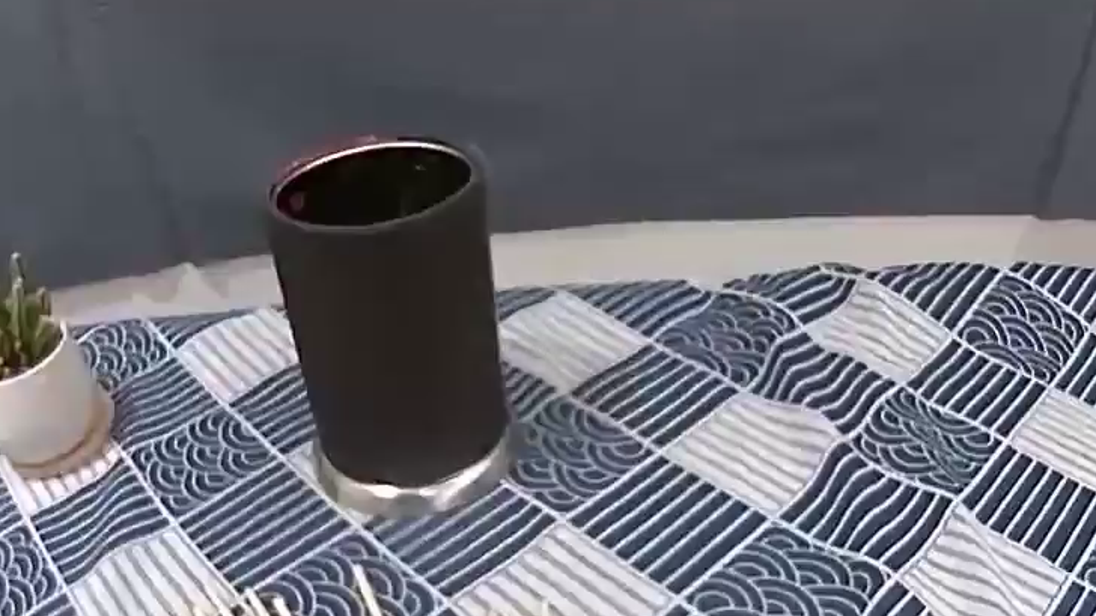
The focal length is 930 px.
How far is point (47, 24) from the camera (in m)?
0.53
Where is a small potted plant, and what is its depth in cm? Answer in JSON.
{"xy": [33, 383], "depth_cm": 46.3}
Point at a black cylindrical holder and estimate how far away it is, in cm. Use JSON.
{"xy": [435, 329], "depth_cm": 42.1}
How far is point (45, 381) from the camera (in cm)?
47.0
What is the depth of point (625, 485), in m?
0.48
